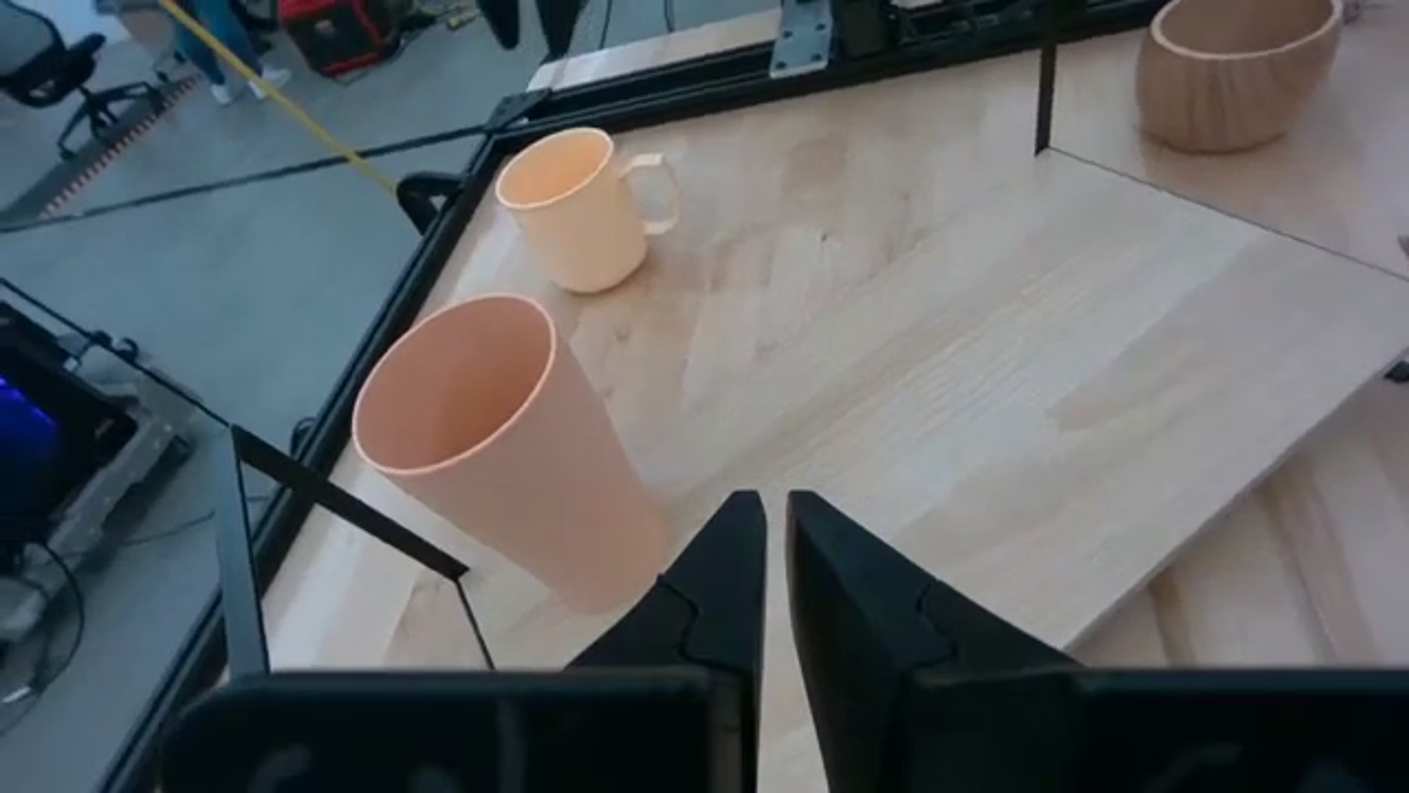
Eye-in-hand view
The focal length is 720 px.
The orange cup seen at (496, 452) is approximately 0.07 m in width.
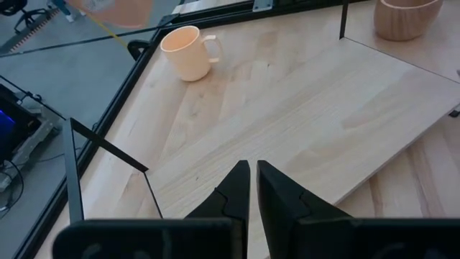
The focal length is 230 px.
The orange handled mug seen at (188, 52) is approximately 0.10 m in width.
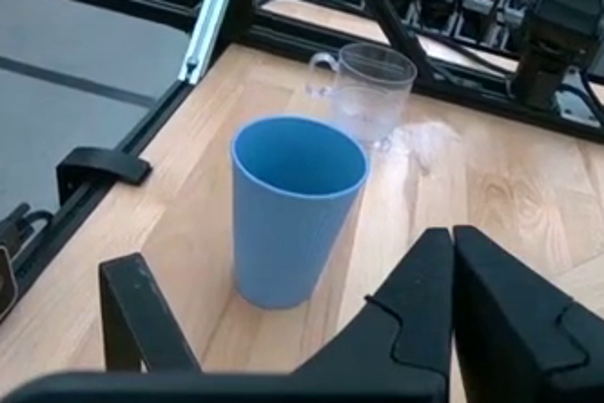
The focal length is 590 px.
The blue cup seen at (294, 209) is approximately 0.07 m in width.
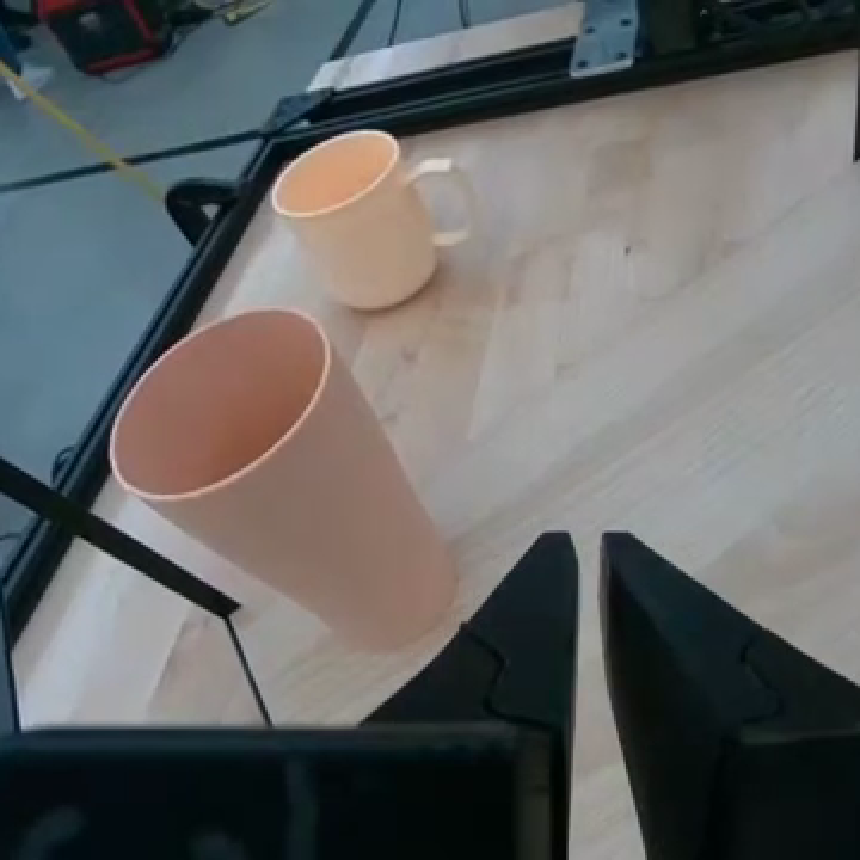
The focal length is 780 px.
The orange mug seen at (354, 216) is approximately 0.11 m in width.
